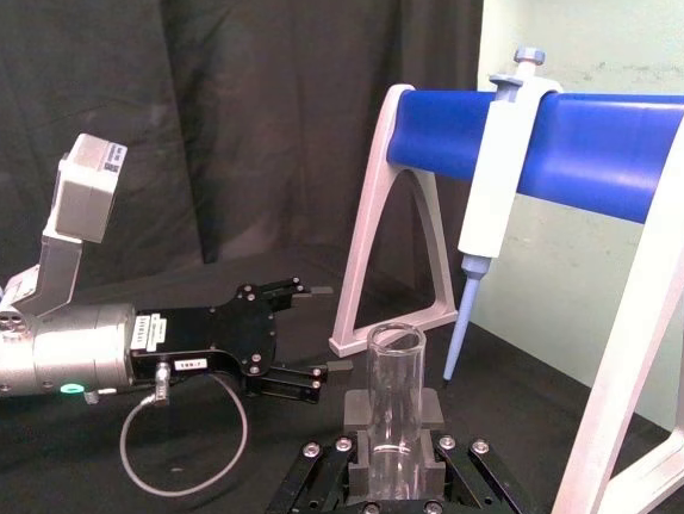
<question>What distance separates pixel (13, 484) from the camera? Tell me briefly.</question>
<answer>The depth of pixel (13, 484) is 35.8 cm.</answer>
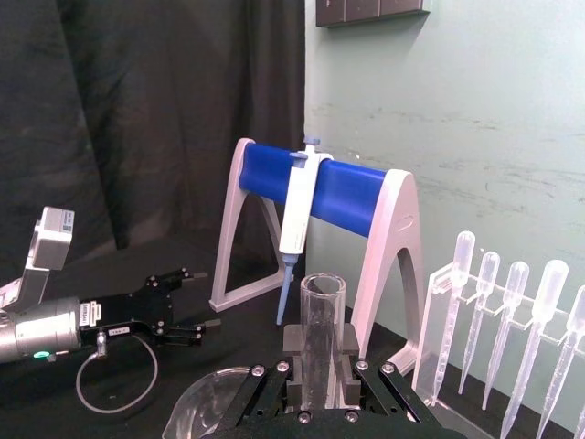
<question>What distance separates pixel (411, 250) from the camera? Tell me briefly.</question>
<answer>The depth of pixel (411, 250) is 38.4 cm.</answer>
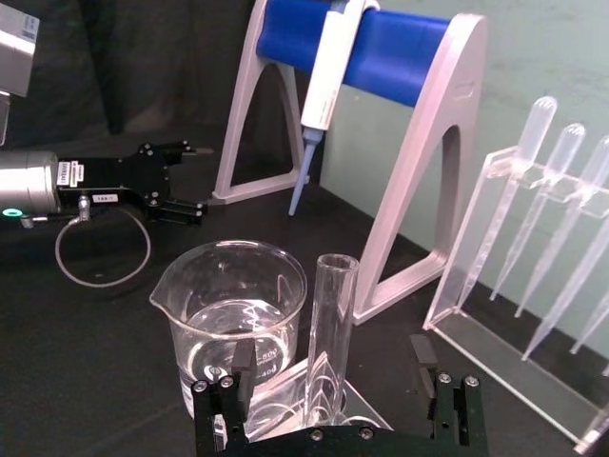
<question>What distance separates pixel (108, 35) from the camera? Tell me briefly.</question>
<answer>The depth of pixel (108, 35) is 64.7 cm.</answer>
